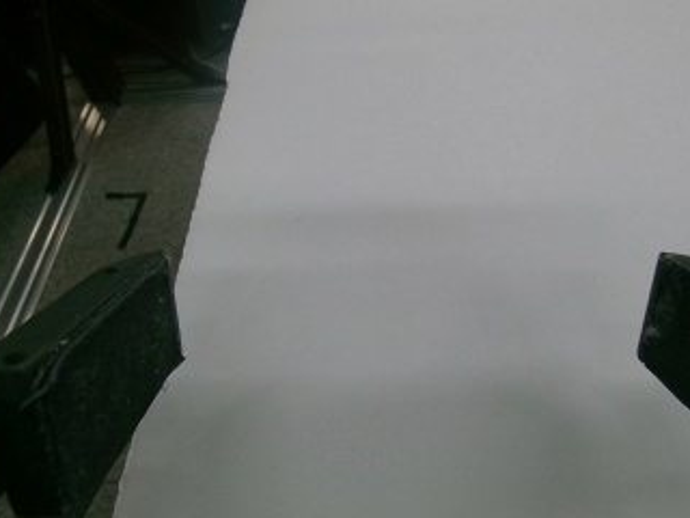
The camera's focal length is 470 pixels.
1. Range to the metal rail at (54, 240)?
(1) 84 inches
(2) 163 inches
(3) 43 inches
3
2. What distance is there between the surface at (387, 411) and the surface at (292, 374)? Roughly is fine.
1 inch
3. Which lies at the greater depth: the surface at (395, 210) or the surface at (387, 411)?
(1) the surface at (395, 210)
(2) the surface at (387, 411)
1
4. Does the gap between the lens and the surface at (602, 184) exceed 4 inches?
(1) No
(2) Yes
2
